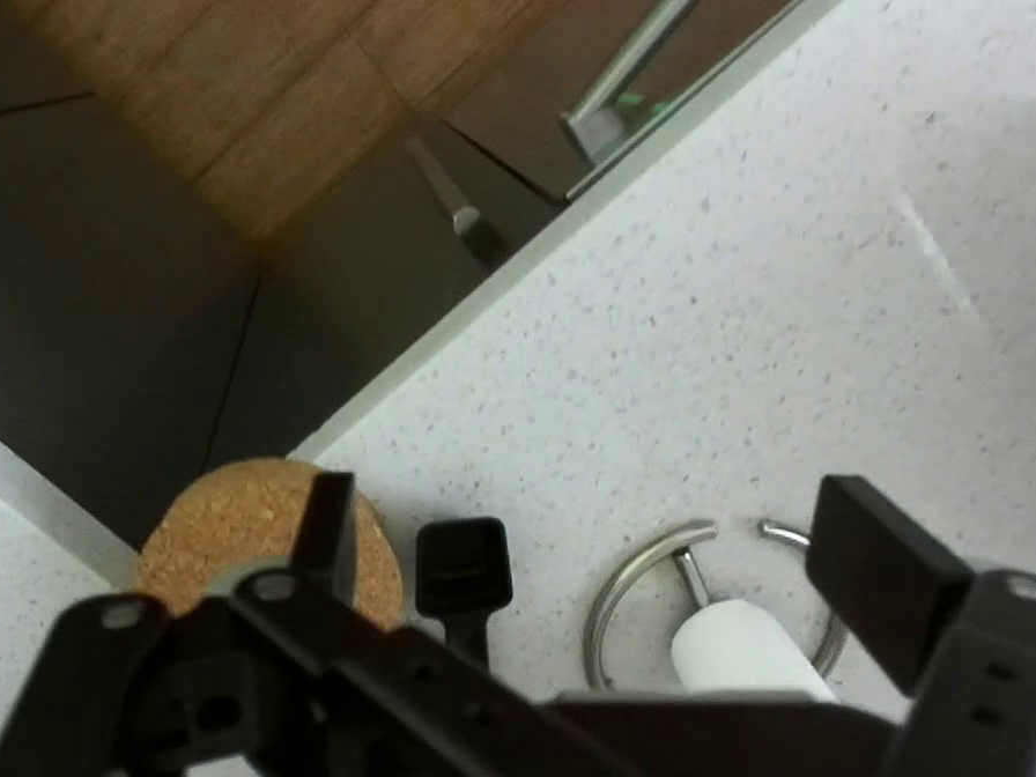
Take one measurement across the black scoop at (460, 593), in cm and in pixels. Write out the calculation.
Actual span ~ 4.6 cm
Opposite edges: (414, 593), (512, 593)
Span in the image = 512 - 414 = 98 px
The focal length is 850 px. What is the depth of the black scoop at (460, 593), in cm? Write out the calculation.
Distance = focal length * actual span / span in the image = 850 * 4.6 / 98 = 39.9 cm
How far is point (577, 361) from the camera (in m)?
0.369
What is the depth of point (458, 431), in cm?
37.7
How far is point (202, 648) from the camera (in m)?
0.112
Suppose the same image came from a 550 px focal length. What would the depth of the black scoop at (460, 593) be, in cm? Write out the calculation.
Distance = focal length * actual span / span in the image = 550 * 4.6 / 98 = 25.8 cm
